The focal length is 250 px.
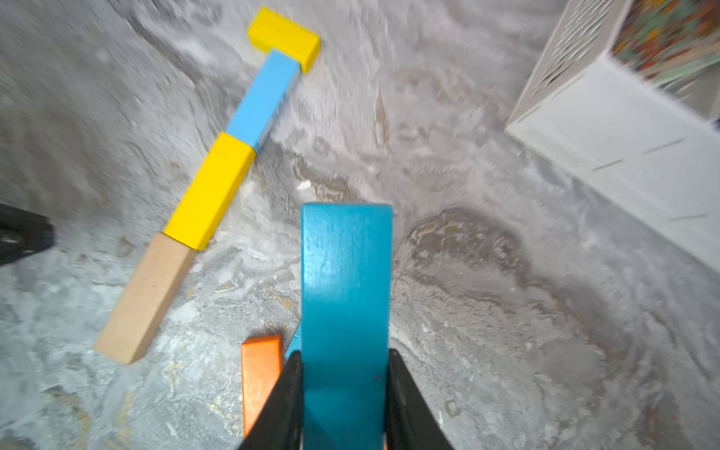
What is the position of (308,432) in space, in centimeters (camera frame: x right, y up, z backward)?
(-1.2, -6.5, -8.4)

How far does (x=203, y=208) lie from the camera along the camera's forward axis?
0.208 m

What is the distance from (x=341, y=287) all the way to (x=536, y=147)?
0.890 ft

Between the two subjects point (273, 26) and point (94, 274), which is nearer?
point (94, 274)

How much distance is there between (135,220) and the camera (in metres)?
0.216

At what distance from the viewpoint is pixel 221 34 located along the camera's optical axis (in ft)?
0.823

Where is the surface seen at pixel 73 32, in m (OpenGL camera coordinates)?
(-0.258, 0.168, -0.238)

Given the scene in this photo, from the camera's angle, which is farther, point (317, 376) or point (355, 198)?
point (355, 198)

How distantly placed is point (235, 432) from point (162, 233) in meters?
0.159

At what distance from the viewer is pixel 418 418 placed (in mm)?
63

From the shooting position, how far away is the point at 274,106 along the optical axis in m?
0.228

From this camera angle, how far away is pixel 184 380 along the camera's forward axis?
20.0cm

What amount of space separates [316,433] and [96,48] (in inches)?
13.79

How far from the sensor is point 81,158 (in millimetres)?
220

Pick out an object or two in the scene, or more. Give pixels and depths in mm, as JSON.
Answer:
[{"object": "held teal block", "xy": [346, 273], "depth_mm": 83}]

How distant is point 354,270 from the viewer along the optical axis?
83 mm

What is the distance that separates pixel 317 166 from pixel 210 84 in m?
0.127

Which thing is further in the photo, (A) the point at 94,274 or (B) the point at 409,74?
(B) the point at 409,74
